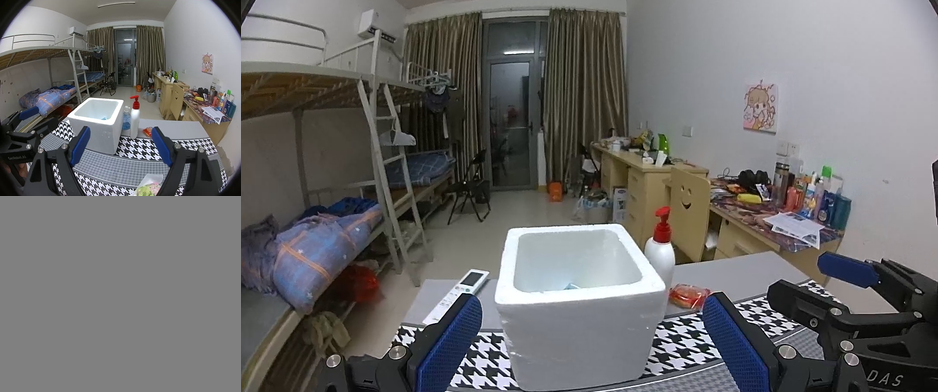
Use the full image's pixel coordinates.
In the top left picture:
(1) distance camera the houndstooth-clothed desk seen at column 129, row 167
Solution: 10.5in.
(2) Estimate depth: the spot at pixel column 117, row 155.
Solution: 12.6in.
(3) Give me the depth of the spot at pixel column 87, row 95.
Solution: 91.5in.
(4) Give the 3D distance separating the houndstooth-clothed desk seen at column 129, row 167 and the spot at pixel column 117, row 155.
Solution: 2.8in.
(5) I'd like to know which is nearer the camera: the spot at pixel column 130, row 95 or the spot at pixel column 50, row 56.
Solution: The spot at pixel column 50, row 56.
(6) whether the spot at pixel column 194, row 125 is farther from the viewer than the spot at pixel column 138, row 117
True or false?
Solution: True.
